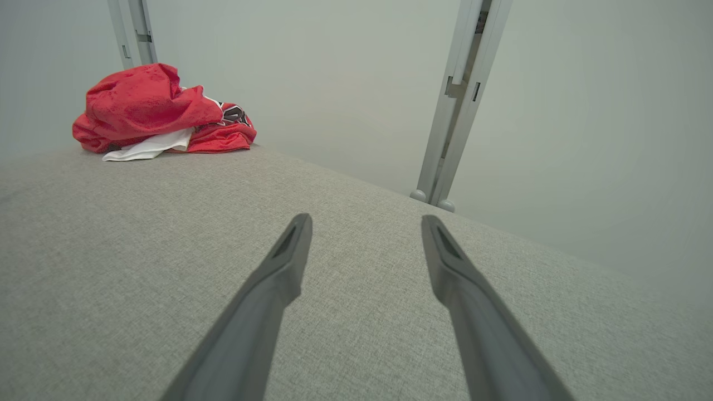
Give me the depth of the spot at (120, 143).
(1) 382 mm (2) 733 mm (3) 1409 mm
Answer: 1
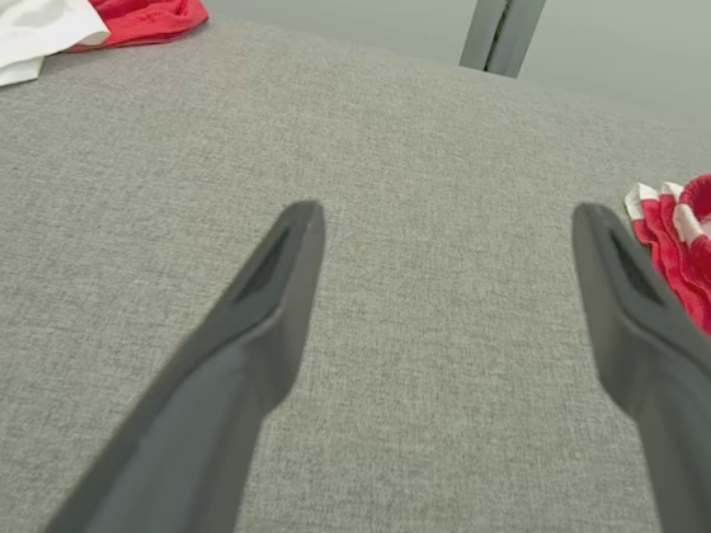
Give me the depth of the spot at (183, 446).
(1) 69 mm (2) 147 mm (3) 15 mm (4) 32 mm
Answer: 1
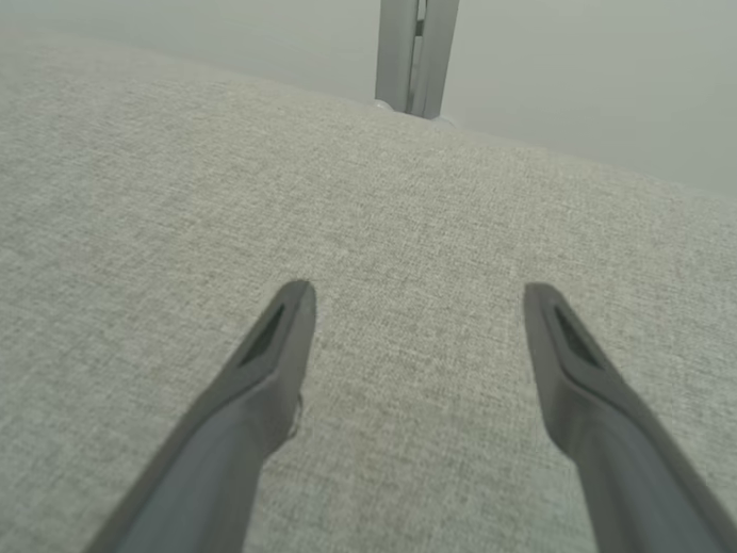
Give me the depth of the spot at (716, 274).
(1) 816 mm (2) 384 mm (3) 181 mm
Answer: 3
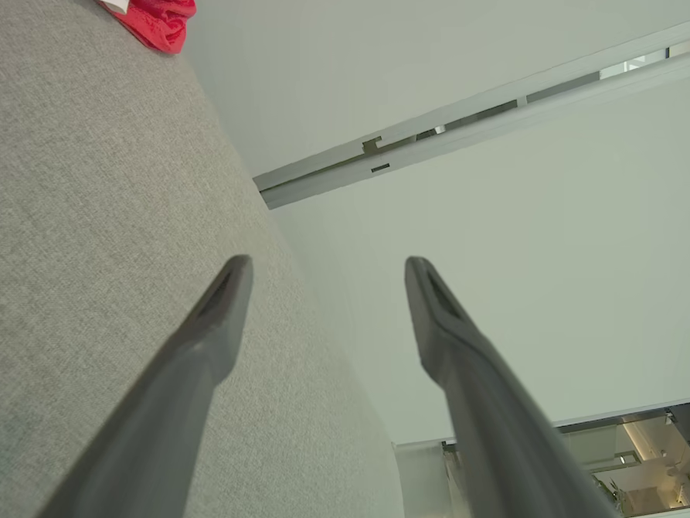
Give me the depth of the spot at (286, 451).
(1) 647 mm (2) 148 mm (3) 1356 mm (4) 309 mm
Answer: 4
